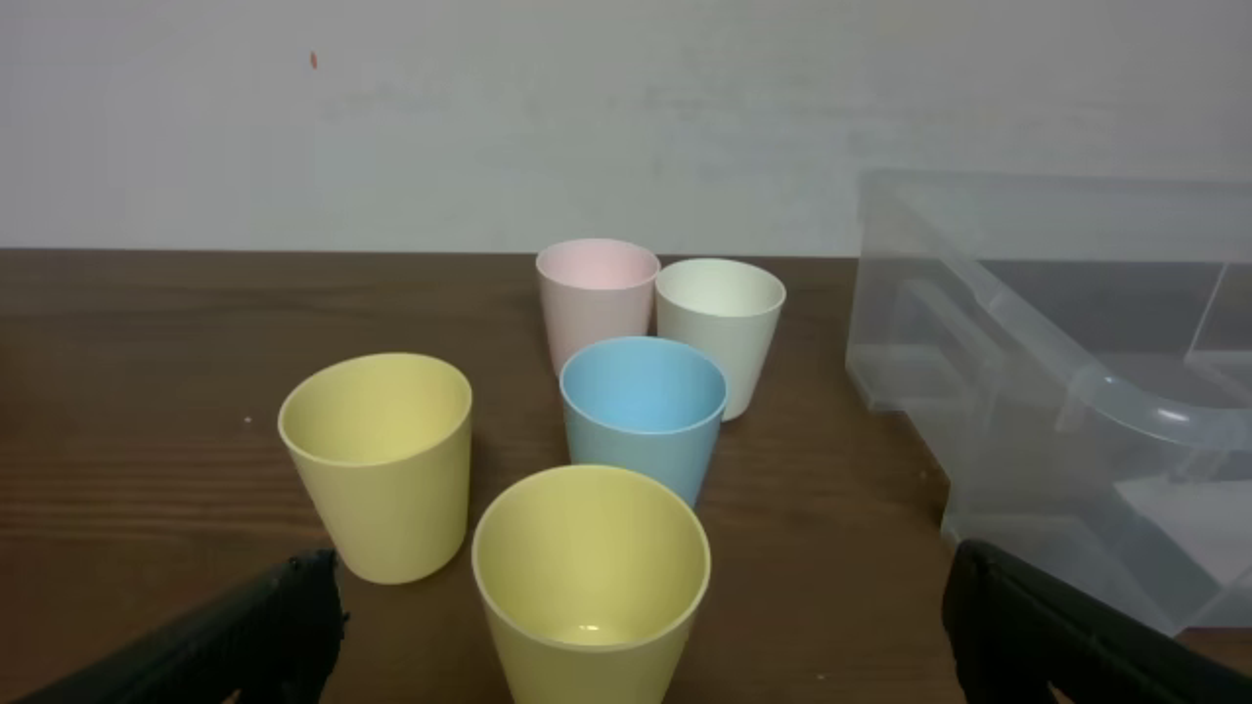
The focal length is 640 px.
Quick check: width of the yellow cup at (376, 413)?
2.6 in, roughly.
